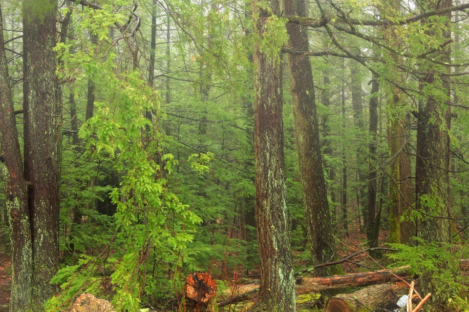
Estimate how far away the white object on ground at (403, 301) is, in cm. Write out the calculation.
Opposite edges: (407, 295), (399, 307)
Physical span: about 28.0 cm
Span in the image = sqrt((407 - 399)^2 + (307 - 295)^2) = 14 px
Focal length: about 340 px
Depth = focal length * physical span / span in the image = 340 * 28.0 / 14 = 680.0 cm
